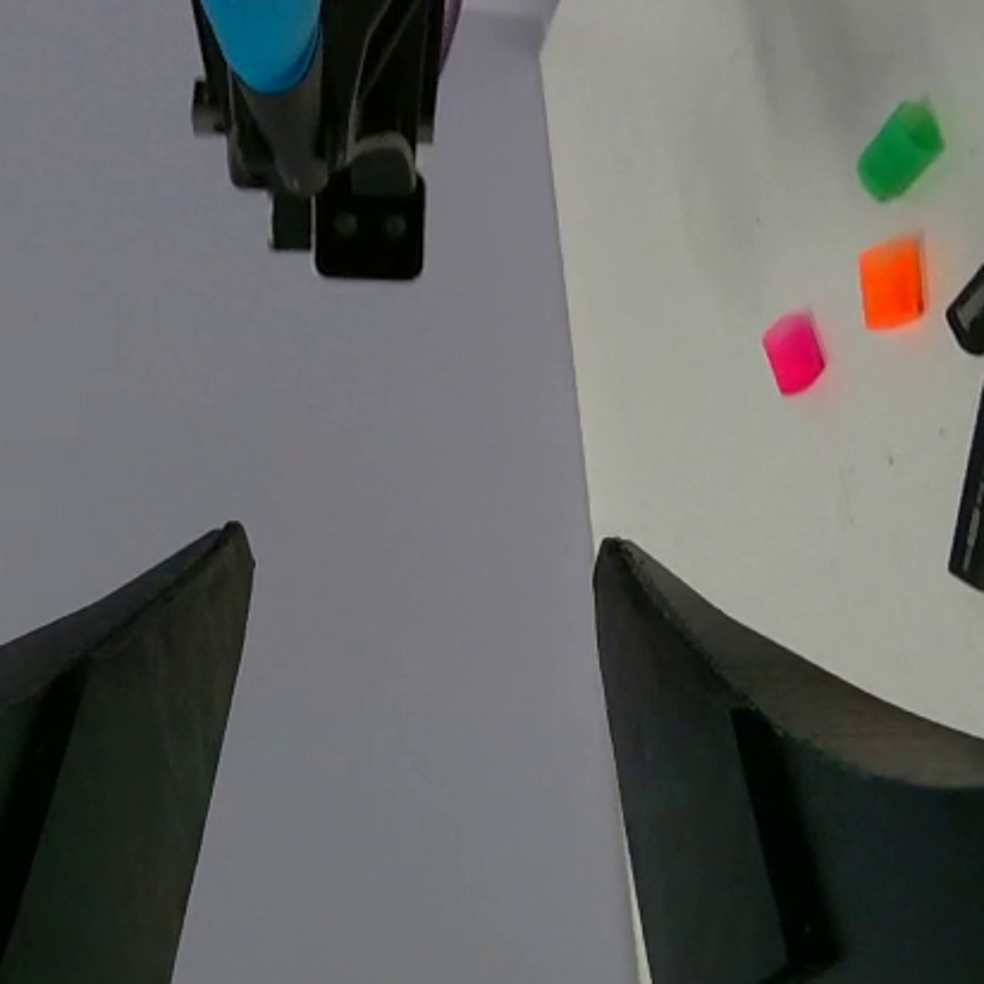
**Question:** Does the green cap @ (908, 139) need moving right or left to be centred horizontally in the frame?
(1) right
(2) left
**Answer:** 2

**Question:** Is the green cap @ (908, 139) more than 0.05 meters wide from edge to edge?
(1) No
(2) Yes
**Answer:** 1

